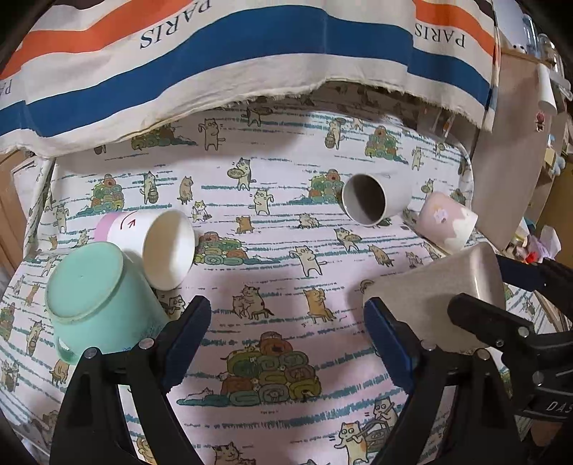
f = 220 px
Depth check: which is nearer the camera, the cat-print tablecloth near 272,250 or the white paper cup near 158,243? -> The white paper cup
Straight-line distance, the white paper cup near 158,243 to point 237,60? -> Around 21.7 centimeters
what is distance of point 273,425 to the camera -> Around 11.4 centimeters
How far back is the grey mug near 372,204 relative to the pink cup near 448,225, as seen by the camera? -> Around 9.5 centimeters
